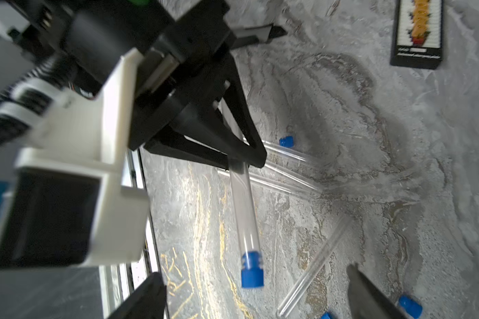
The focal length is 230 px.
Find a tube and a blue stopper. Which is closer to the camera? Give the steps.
Tube: at (298, 290), depth ≈ 29.5 cm
Blue stopper: at (412, 308), depth ≈ 26.3 cm
Depths: 26.3 < 29.5
Answer: blue stopper
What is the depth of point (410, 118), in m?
0.34
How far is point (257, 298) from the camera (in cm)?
29.9
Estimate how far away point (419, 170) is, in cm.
32.0
